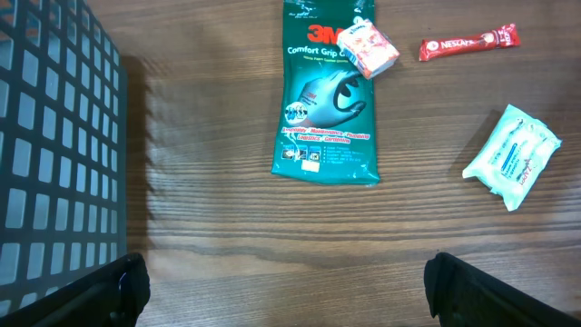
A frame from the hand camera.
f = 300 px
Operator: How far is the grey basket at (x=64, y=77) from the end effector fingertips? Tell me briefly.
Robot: Distance from the fingertips to the grey basket: 289 millimetres.
